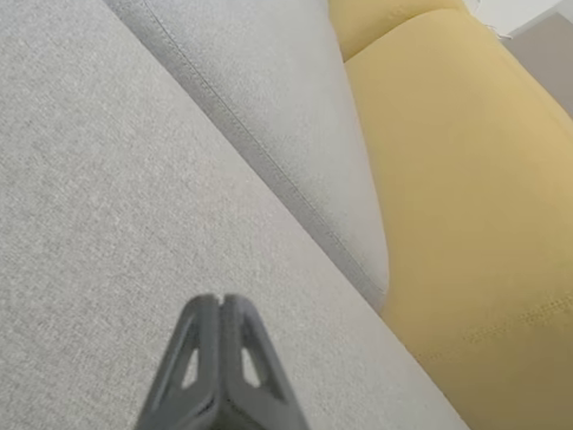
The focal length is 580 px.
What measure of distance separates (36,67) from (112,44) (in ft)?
0.348

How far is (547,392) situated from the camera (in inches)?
31.90

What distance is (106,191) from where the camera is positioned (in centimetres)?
26.4

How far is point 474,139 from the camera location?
107.9 cm

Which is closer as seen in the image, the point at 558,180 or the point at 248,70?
the point at 248,70

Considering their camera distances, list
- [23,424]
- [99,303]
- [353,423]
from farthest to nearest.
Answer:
[353,423] → [99,303] → [23,424]

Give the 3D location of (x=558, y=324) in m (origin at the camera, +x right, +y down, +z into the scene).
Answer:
(0.339, 0.139, 0.757)

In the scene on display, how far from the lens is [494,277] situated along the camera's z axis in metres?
0.817

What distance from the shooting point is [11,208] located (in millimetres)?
209

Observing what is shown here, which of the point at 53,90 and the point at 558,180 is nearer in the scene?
the point at 53,90

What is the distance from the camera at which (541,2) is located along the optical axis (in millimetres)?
1954

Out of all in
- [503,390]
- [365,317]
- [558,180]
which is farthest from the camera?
[558,180]

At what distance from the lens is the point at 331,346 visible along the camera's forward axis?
39.2 cm

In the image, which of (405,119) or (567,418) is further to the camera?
(405,119)

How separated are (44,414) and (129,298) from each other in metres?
0.070

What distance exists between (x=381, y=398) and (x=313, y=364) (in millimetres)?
97

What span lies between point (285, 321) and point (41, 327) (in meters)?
0.183

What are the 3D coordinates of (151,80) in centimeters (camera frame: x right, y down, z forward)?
(-9.2, -9.1, 39.2)

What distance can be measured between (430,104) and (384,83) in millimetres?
233

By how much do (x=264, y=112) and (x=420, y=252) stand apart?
0.391m

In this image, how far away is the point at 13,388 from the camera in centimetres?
17.3

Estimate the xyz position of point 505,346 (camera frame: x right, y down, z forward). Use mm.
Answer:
(284, 174, 780)

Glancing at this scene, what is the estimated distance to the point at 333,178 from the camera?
76.0cm
